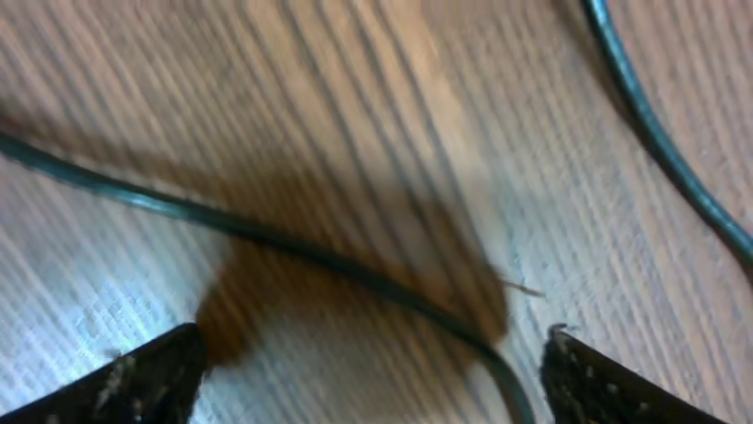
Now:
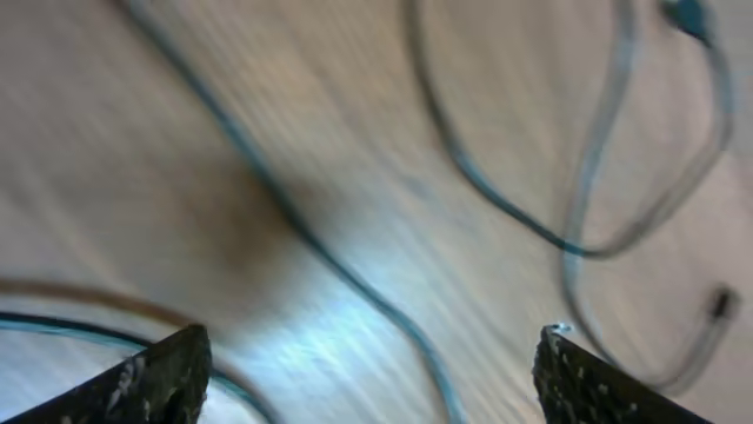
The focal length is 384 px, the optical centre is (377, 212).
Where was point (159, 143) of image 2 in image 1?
out of view
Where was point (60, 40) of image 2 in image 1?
out of view
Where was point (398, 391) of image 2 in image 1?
[731, 344]
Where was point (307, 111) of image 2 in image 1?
out of view
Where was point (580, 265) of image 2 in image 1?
out of view
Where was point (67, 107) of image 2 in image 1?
out of view
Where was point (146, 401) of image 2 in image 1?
on the gripper
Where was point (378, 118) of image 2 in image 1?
out of view
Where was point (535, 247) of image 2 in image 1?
out of view
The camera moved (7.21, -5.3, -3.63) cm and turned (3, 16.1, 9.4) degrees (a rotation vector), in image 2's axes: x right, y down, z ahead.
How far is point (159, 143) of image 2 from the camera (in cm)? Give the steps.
Same point in image 1: out of view, so can't triangulate
Depth by eye ≈ 13.7 cm
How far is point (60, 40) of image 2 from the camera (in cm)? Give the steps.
Same point in image 1: out of view, so can't triangulate
Depth by eye ≈ 12.4 cm
